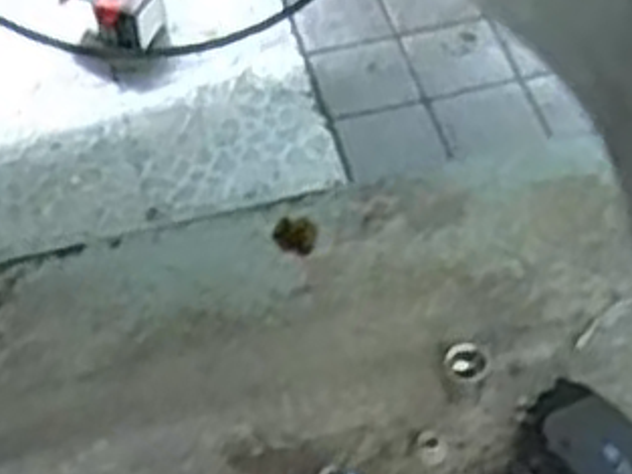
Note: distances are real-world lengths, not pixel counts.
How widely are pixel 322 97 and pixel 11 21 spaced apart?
1.680 feet

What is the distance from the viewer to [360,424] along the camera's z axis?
0.870 meters

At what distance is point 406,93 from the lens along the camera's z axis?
6.764 ft

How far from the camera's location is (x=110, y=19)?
6.897 feet

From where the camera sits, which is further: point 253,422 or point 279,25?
point 279,25

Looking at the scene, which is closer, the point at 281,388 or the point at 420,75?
the point at 281,388

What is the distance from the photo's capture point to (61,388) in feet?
2.956

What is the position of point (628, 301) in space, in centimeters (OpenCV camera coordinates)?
(21.3, 4.4, 92.0)

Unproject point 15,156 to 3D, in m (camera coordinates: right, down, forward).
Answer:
(-0.455, -0.122, 2.028)

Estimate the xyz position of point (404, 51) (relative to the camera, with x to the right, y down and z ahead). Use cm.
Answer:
(13.9, -29.0, 211.0)

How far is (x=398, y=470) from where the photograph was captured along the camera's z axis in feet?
2.772

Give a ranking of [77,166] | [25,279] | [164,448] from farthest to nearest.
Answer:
1. [77,166]
2. [25,279]
3. [164,448]

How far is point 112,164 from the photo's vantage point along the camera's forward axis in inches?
79.01

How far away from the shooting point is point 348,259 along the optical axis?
955 mm

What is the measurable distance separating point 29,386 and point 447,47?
4.348 ft

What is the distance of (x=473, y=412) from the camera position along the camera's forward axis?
0.867 metres

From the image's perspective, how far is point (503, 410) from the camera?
86.8cm

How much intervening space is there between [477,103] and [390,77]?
0.472ft

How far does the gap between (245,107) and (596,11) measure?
1.574 m

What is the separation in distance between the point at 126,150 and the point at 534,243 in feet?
3.825

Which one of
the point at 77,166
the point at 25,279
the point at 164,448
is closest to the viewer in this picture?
the point at 164,448

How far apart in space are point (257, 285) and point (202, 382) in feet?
0.282
